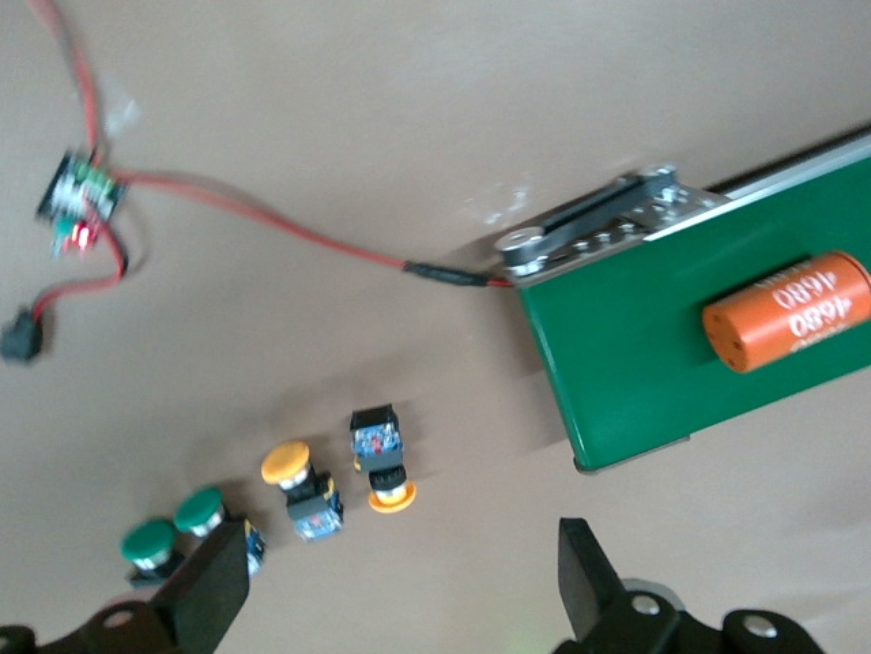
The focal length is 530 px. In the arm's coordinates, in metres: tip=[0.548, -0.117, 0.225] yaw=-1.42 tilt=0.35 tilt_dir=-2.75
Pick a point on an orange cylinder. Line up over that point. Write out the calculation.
Orange cylinder: pixel (818, 299)
Going straight down, the gripper lands at: (395, 286)
Gap right in the picture: about 0.249 m
Gap up in the picture: about 0.011 m, ignoring height (the point only appears below the landing spot because of the viewpoint)
Picture right, in the arm's axes = (cos(yaw), sin(yaw)) = (cos(-1.42), sin(-1.42)) = (0.150, -0.989)
Picture up, in the arm's axes = (-sin(yaw), cos(yaw)) = (0.989, 0.150)
Move = gap right * picture right + gap up * picture up = 0.249 * (0.150, -0.989) + 0.011 * (0.989, 0.150) = (0.048, -0.245) m
Target = tip + move = (0.548, -0.117) + (0.048, -0.245) = (0.596, -0.362) m
Distance to move = sqrt(0.048^2 + (-0.245)^2) = 0.250 m
Lined up before moving (within 0.02 m)? 0.250 >= 0.02, so no
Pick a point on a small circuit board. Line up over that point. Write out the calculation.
Small circuit board: pixel (83, 194)
Going straight down, the gripper lands at: (395, 286)
Gap right in the picture: about -0.186 m
Gap up in the picture: about 0.074 m
Picture right, in the arm's axes = (cos(yaw), sin(yaw)) = (cos(-1.42), sin(-1.42)) = (0.150, -0.989)
Picture up, in the arm's axes = (-sin(yaw), cos(yaw)) = (0.989, 0.150)
Move = gap right * picture right + gap up * picture up = -0.186 * (0.150, -0.989) + 0.074 * (0.989, 0.150) = (0.045, 0.195) m
Target = tip + move = (0.548, -0.117) + (0.045, 0.195) = (0.593, 0.078) m
Distance to move = sqrt(0.045^2 + 0.195^2) = 0.200 m
Lined up before moving (within 0.02 m)? 0.200 >= 0.02, so no
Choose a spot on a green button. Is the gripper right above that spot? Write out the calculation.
Green button: pixel (195, 511)
Going straight down, the gripper lands at: (395, 286)
Gap right in the picture: about -0.164 m
Gap up in the picture: about -0.165 m
Picture right, in the arm's axes = (cos(yaw), sin(yaw)) = (cos(-1.42), sin(-1.42)) = (0.150, -0.989)
Picture up, in the arm's axes = (-sin(yaw), cos(yaw)) = (0.989, 0.150)
Move = gap right * picture right + gap up * picture up = -0.164 * (0.150, -0.989) + (-0.165) * (0.989, 0.150) = (-0.188, 0.137) m
Target = tip + move = (0.548, -0.117) + (-0.188, 0.137) = (0.360, 0.020) m
Distance to move = sqrt((-0.188)^2 + 0.137^2) = 0.233 m
Lined up (within 0.02 m)? 0.233 >= 0.02, so no
